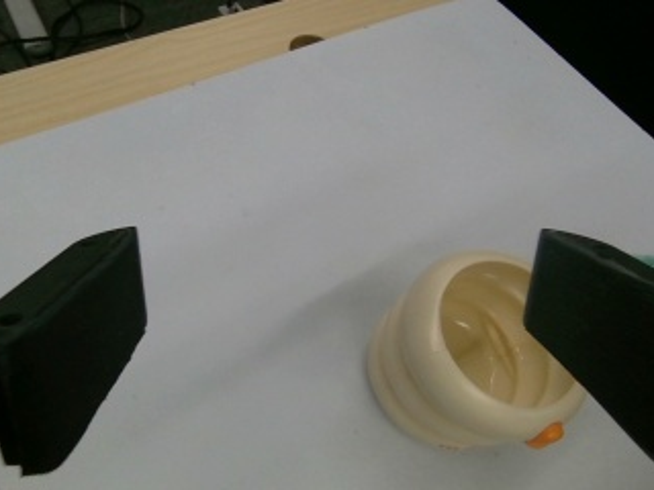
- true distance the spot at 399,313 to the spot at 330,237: 110 mm
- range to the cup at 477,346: 324 mm
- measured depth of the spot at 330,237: 350 mm
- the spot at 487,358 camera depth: 319 mm
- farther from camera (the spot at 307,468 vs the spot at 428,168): The spot at 428,168
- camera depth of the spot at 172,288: 307 mm
